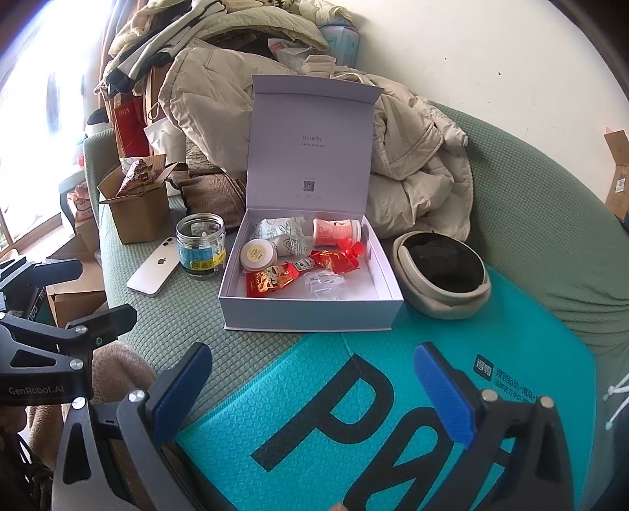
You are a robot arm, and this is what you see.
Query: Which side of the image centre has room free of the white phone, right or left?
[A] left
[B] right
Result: [B]
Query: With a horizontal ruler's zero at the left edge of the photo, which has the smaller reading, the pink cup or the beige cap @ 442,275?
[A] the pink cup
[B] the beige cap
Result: [A]
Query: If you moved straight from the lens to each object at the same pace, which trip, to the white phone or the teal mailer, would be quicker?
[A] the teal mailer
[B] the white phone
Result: [A]
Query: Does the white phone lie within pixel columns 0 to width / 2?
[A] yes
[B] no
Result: [A]
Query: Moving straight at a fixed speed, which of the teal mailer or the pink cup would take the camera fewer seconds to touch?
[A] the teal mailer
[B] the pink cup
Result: [A]
